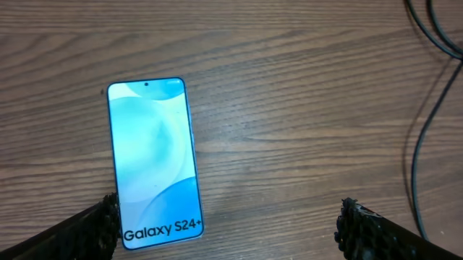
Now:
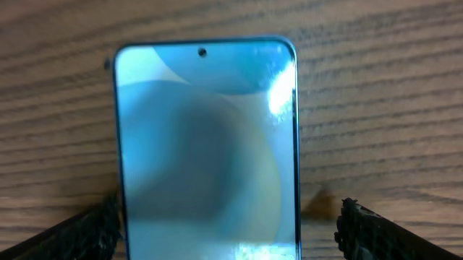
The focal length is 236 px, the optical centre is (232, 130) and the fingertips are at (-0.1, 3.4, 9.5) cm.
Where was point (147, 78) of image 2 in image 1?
[123, 96]
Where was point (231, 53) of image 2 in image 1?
[158, 84]
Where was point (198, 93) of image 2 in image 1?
[146, 101]
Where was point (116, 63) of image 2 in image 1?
[108, 90]
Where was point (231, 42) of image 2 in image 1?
[158, 79]
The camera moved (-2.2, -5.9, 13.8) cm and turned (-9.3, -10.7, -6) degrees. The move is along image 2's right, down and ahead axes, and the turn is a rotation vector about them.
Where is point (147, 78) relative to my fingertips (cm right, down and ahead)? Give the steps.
In image 1: (123, 96)
Lens distortion: small
Without the rotation = (123, 96) rotated by (9.3, 10.7, 6) degrees = (176, 50)
Parallax in x = 176 - 147 = 29 px
Pixels from centre = 176 - 232 = -56 px
Depth = (focal length * move right - pixels from centre * move ahead) / parallax = (236 * (-2.2) - (-56) * 13.8) / 29 = (-519.2 - (-772.8)) / 29 = 253.6 / 29 = 8.7 cm
Right of the camera = (x - centre x) * depth / focal length = (147 - 232) * 8.7 / 236 = -3.1 cm
Down from the camera = (y - centre y) * depth / focal length = (78 - 130) * 8.7 / 236 = -1.9 cm
From the fingertips = (right, down, depth) - fingertips = (-3.1, -1.9, 8.7) - (-0.1, 3.4, 9.5) = (-3.0, -5.3, -0.8) cm
Would the fingertips close on that exact spot? no
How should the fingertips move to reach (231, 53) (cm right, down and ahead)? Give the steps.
In image 1: (158, 84)
Lens distortion: small
Without the rotation = (158, 84) rotated by (9.3, 10.7, 6) degrees = (209, 40)
Parallax in x = 209 - 231 = -22 px
Pixels from centre = 209 - 232 = -23 px
Depth = (focal length * move right - pixels from centre * move ahead) / parallax = (236 * (-2.2) - (-23) * 13.8) / (-22) = (-519.2 - (-317.4)) / (-22) = -201.8 / (-22) = 9.2 cm
Right of the camera = (x - centre x) * depth / focal length = (231 - 232) * 9.2 / 236 = 0.0 cm
Down from the camera = (y - centre y) * depth / focal length = (53 - 130) * 9.2 / 236 = -3.0 cm
From the fingertips = (right, down, depth) - fingertips = (0.0, -3.0, 9.2) - (-0.1, 3.4, 9.5) = (0.1, -6.4, -0.3) cm
Would the fingertips close on that exact spot? no
